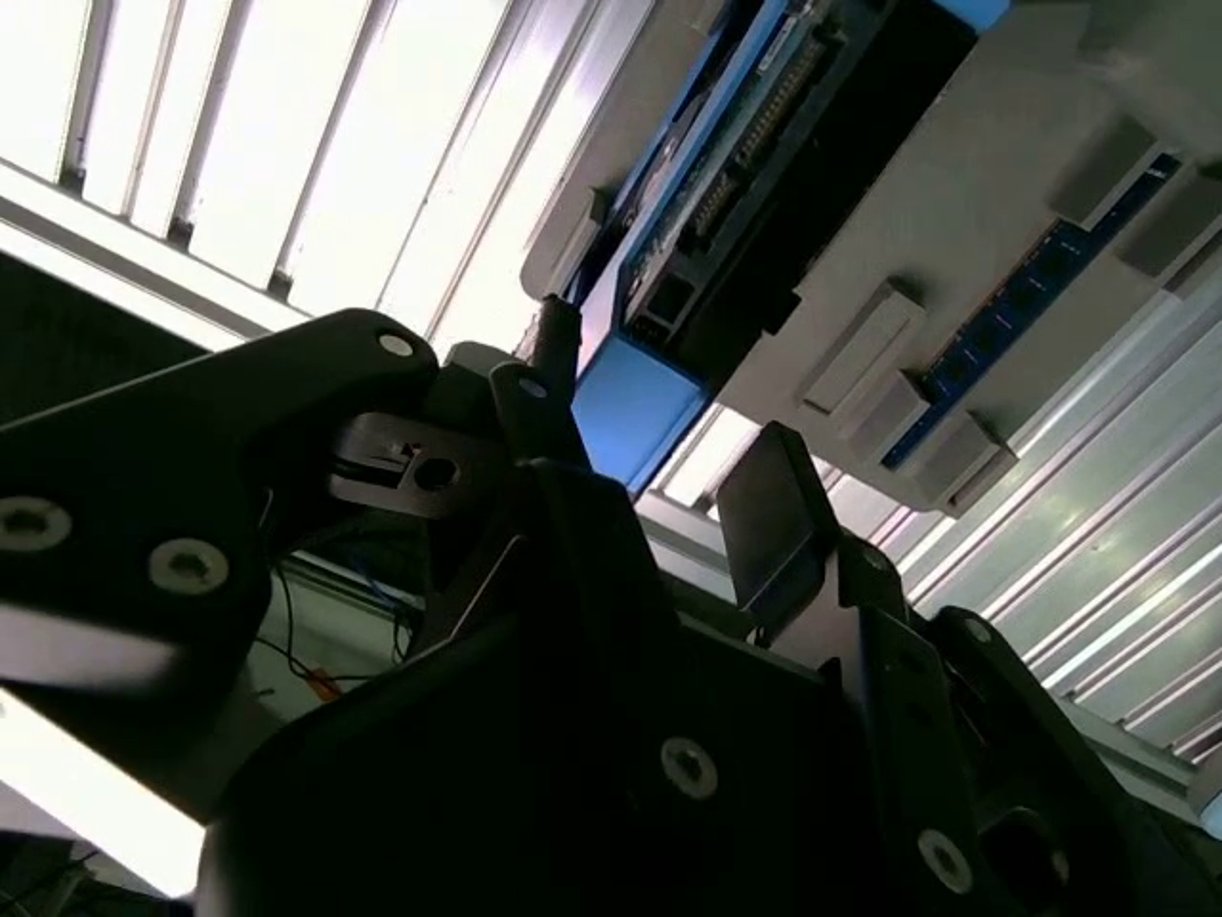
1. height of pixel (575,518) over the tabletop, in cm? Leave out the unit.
21
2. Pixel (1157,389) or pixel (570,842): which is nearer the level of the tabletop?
pixel (1157,389)
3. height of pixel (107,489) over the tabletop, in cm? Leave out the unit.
23
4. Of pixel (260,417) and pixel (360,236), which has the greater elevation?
pixel (260,417)
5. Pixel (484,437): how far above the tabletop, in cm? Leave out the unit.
19
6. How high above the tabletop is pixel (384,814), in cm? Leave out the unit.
25
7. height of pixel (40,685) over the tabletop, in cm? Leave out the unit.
24
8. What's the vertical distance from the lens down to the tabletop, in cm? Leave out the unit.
28
